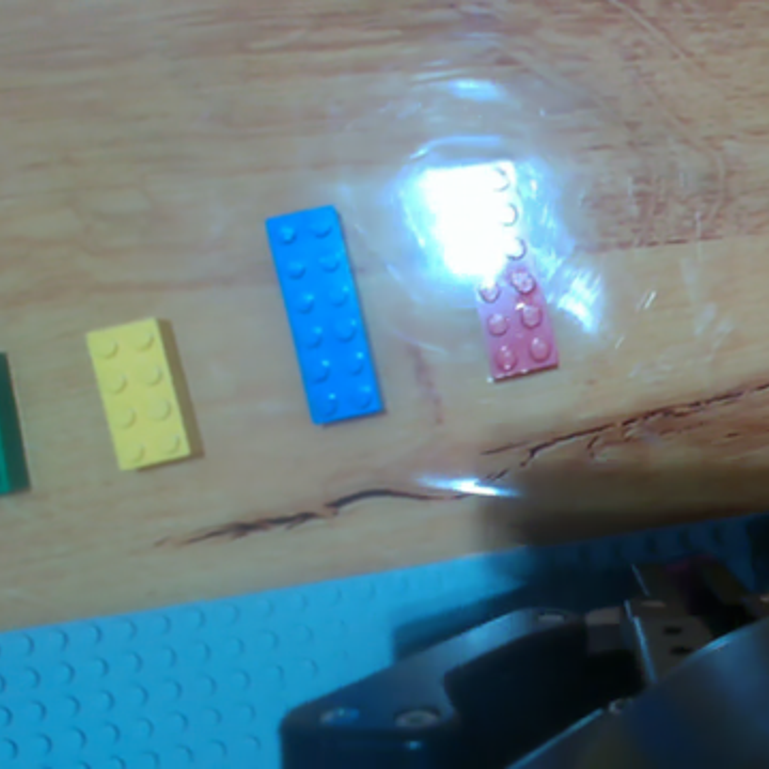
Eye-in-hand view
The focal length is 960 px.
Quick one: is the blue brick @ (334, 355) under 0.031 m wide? Yes.
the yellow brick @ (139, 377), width 0.017 m.
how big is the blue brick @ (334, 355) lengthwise 0.048 m.
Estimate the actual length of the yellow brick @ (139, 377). 0.032 m.
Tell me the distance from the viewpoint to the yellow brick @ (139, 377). 0.219 m.
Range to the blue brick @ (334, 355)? 0.221 m.
